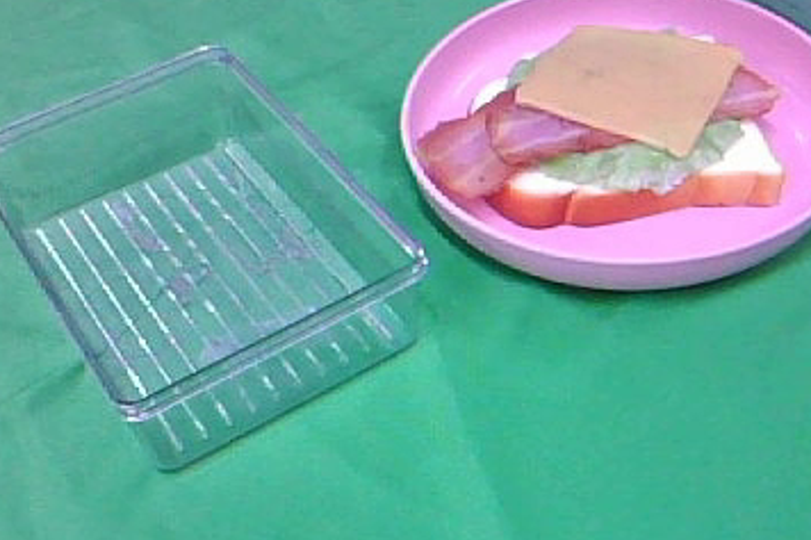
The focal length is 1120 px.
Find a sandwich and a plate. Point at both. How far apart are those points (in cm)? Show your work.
Sandwich: pixel (625, 124), depth ~ 50.8 cm
Plate: pixel (691, 244), depth ~ 50.0 cm
Gap across the image ~ 6.2 cm
Depth gap = 50.8 - 50.0 = 0.8 cm
Distance = sqrt(gap across the image**2 + depth gap**2) = sqrt(6.2**2 + 0.8**2) = 6.3 cm
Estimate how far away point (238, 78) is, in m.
0.536
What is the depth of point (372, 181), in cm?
54.9
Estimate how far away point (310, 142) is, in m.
0.491
